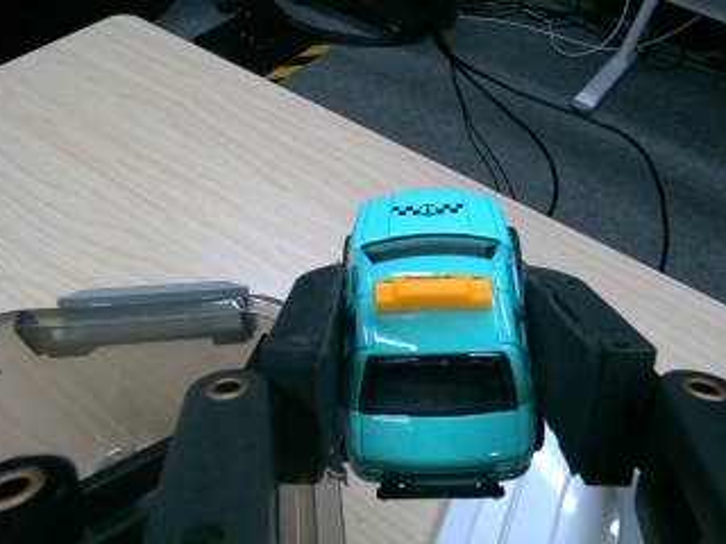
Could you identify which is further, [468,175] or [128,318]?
[468,175]

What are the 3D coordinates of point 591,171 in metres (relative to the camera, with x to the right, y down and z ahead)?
(0.662, -0.293, 1.388)

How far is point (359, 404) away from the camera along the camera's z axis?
8.6 cm

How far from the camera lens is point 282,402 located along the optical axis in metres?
0.073

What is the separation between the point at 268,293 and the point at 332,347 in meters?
0.310

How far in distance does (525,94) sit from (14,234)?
153.7cm

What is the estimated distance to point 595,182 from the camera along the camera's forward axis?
53.57 inches

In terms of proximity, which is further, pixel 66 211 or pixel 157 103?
pixel 157 103

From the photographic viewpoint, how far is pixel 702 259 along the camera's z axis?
1212mm

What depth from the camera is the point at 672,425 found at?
6.0 cm

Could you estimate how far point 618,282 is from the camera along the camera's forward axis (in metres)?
0.401

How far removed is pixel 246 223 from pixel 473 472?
367mm

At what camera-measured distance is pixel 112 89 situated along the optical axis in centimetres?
52.0

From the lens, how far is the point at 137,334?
0.238 m

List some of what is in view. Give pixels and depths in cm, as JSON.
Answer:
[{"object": "turquoise toy taxi", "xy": [434, 341], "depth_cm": 8.6}]

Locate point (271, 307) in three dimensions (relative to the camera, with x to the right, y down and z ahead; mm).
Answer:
(-42, 16, 229)

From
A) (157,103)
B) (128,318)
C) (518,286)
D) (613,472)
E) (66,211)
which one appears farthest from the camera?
(157,103)
